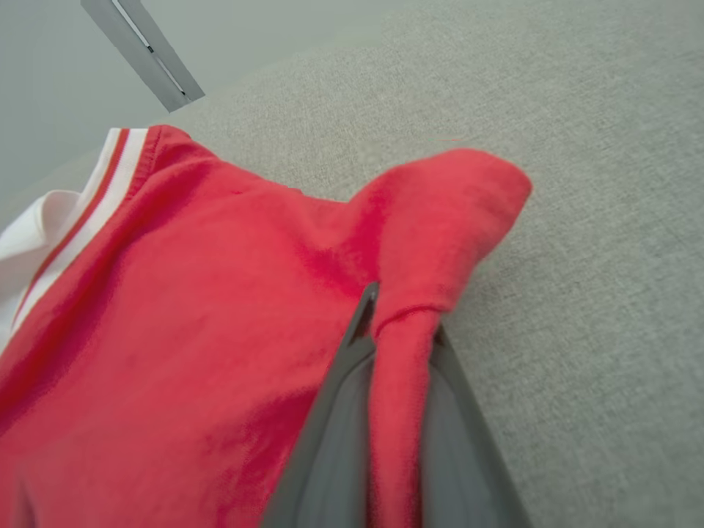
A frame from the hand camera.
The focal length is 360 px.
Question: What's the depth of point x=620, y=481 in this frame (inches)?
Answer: approximately 3.3in

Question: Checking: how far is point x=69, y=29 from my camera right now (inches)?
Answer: approximately 22.3in

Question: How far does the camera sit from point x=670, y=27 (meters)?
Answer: approximately 0.177m

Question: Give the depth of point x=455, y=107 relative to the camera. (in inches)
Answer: approximately 7.6in

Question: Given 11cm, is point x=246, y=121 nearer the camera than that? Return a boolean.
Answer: false

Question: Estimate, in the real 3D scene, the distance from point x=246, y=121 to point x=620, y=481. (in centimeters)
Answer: approximately 28.4cm

